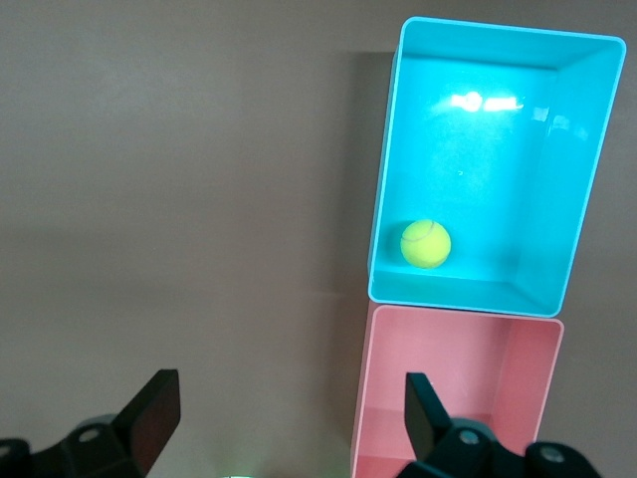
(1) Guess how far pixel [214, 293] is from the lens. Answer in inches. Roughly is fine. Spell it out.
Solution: Twenty-three inches
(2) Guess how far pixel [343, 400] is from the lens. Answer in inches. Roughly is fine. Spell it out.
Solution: Twenty-four inches
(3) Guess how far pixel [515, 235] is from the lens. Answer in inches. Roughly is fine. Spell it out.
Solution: Twenty-two inches
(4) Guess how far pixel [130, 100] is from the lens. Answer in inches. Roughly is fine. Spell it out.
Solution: Twenty inches
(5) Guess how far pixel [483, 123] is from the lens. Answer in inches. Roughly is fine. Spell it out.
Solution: Twenty inches
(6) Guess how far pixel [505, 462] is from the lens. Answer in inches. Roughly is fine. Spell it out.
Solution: Four inches
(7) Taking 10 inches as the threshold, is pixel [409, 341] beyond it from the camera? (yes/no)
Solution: Yes
